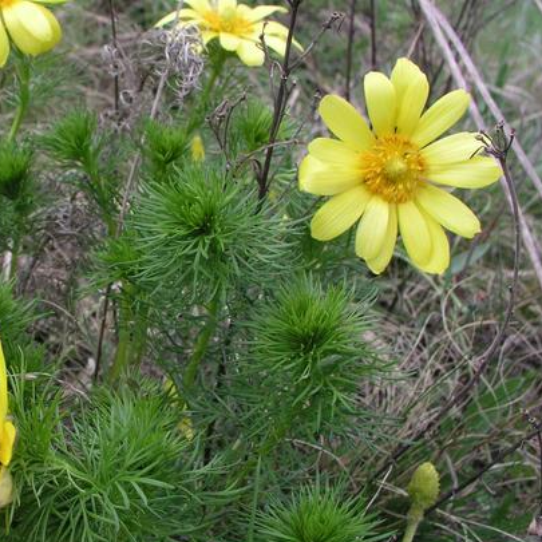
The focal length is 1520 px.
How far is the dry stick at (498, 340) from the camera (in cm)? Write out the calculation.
Edges: (498, 124), (379, 480)
Actual size ≈ 12.6 cm
Size in pixels = √((498 - 379)² + (480 - 124)²) = 375 px
Depth = focal length × actual size / size in pixels = 1520 × 12.6 / 375 = 51.1 cm
